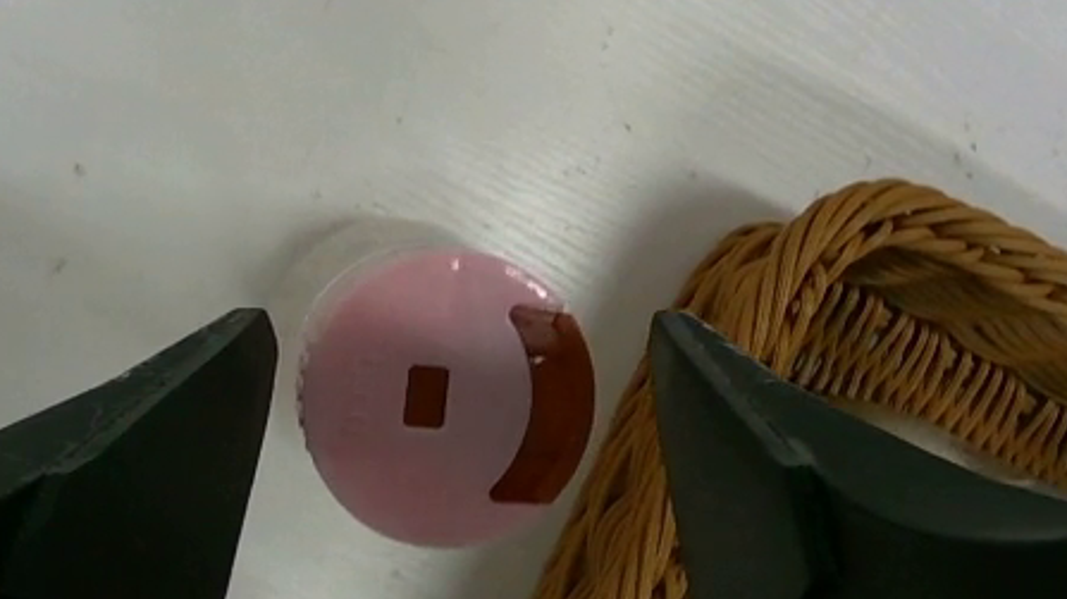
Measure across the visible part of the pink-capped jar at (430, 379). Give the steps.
Actual size: about 4.5 cm
Edge pixels: (299, 406), (585, 349)
Size in pixels = sqrt((585 - 299)^2 + (406 - 349)^2) = 292 px
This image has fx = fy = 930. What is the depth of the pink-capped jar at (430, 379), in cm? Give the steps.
Distance from the camera = focal length * actual size / size in pixels = 930 * 4.5 / 292 = 14.3 cm
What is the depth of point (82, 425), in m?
0.10
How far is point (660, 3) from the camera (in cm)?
26.6
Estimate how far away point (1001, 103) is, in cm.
28.9
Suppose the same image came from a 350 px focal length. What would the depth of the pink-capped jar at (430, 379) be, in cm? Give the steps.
Distance from the camera = focal length * actual size / size in pixels = 350 * 4.5 / 292 = 5.4 cm
